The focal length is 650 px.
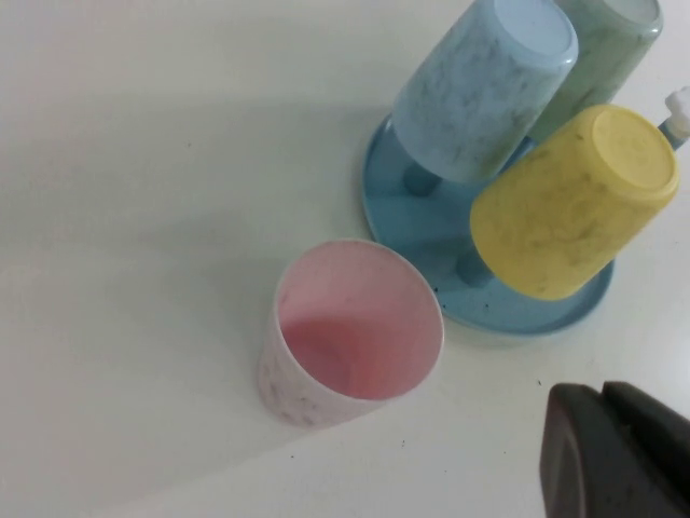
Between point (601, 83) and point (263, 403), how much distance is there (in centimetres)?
26.9

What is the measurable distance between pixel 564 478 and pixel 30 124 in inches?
15.32

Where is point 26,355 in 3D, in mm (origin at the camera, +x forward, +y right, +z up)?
(329, -158, -44)

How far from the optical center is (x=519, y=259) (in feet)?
1.113

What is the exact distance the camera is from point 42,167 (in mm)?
385

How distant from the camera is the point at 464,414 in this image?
386mm

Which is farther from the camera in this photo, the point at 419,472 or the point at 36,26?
the point at 36,26

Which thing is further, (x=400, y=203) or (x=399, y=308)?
(x=400, y=203)

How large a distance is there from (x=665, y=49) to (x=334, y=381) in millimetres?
534

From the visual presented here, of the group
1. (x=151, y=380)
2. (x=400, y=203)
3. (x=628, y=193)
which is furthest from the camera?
(x=400, y=203)

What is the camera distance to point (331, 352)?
370mm

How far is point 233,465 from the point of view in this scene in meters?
0.333

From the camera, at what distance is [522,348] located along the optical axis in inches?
16.71

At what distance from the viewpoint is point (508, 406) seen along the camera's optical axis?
39.9 cm

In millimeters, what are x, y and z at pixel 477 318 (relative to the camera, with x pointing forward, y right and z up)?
(419, 88, -33)

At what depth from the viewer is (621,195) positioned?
299 mm

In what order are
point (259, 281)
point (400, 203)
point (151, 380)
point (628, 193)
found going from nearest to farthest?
1. point (628, 193)
2. point (151, 380)
3. point (259, 281)
4. point (400, 203)

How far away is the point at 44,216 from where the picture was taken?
370 millimetres

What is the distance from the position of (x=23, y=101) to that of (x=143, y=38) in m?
0.099

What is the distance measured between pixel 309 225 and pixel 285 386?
0.151 meters

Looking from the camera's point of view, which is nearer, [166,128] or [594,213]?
[594,213]

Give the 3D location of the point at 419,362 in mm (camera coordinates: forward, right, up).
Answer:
(300, 36, -43)

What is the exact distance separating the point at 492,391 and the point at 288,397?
0.503ft
